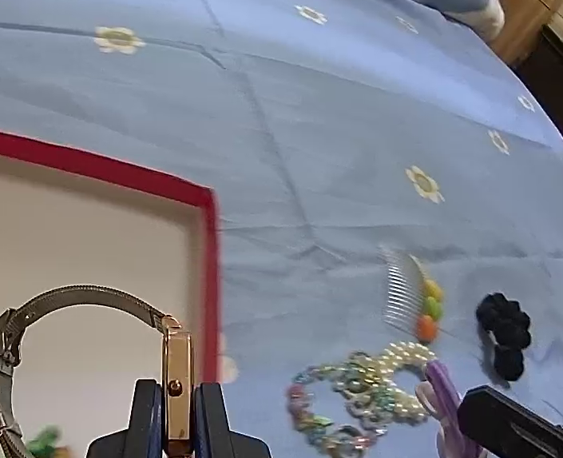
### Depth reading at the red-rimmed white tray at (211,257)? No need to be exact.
11 inches

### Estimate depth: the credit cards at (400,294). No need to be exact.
can't see any credit cards

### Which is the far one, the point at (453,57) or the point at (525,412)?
the point at (453,57)

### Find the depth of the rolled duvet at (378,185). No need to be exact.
no rolled duvet in view

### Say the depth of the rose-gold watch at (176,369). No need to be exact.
5 inches

